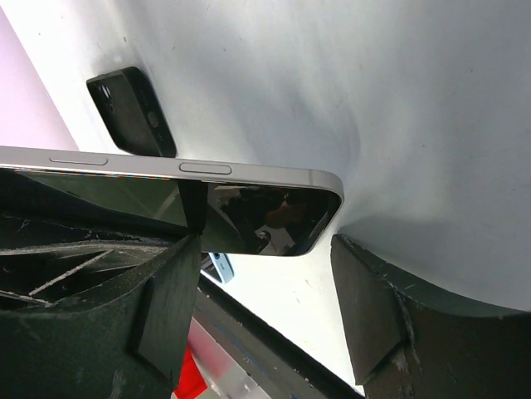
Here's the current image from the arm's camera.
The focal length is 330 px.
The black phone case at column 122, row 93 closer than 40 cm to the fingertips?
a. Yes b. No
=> a. Yes
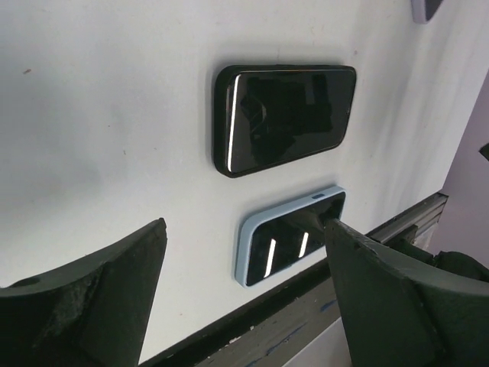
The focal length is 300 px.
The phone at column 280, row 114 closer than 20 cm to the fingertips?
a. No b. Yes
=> b. Yes
